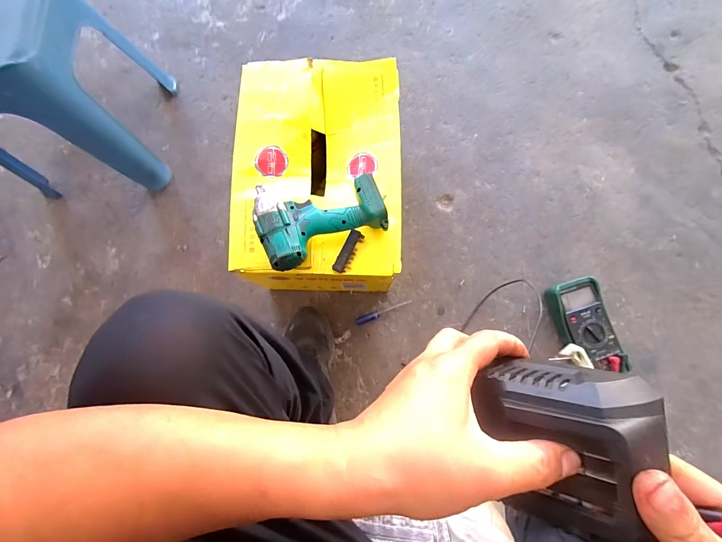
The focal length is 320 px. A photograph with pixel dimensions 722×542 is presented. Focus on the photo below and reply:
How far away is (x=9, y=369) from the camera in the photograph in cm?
72.1

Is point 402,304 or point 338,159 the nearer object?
point 338,159

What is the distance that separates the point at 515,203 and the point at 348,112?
42.9 centimetres

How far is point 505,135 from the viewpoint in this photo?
0.790 metres

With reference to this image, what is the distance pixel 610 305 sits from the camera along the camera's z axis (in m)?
0.699

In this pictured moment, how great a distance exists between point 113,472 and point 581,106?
104.8 centimetres

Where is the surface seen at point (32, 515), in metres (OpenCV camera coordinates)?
(-0.151, 0.112, 0.149)

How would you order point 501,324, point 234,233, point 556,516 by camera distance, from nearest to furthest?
point 556,516 < point 234,233 < point 501,324

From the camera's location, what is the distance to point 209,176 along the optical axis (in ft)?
2.573

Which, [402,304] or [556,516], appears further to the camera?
[402,304]

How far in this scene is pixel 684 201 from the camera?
735 millimetres

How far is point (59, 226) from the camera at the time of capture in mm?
762

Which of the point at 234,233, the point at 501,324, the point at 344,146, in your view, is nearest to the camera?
the point at 234,233

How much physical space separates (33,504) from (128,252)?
0.732 m

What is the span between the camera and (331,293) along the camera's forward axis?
0.712 m

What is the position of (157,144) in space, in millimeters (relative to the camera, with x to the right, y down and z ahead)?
(-500, -311, 796)

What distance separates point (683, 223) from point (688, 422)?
421 mm

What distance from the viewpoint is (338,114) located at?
597mm

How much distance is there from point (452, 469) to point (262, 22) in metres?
1.094

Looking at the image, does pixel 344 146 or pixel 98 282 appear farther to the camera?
pixel 98 282

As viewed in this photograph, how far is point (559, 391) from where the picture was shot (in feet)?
0.623

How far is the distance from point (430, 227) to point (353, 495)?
0.635 m

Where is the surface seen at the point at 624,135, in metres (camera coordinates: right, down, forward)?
(0.628, -0.322, 0.772)
